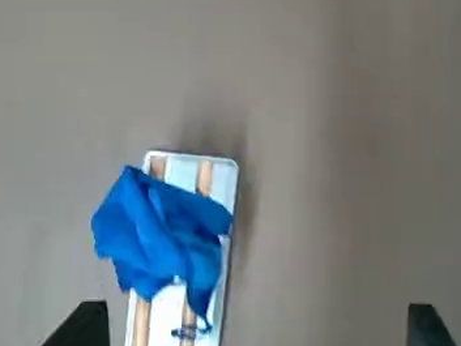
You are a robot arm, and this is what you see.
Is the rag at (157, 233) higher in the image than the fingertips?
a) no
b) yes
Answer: b)
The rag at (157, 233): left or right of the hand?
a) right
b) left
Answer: b)
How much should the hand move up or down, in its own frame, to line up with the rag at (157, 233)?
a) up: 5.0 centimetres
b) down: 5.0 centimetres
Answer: b)
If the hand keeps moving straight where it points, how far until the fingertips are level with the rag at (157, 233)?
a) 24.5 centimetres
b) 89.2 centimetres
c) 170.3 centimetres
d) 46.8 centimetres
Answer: a)
